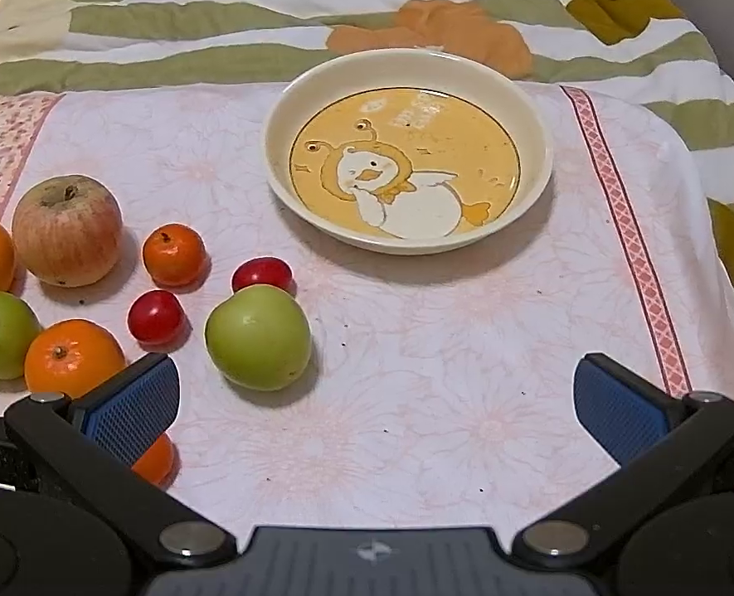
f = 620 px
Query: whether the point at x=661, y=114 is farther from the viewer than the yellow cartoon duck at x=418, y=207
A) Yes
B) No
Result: A
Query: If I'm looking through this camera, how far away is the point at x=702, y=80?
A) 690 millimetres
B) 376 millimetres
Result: A
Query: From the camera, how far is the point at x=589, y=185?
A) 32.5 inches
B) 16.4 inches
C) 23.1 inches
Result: B
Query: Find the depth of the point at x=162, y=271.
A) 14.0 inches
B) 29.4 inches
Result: A
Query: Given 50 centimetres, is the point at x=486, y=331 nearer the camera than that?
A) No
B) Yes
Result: B
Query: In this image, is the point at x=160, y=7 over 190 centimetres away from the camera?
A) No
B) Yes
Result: A
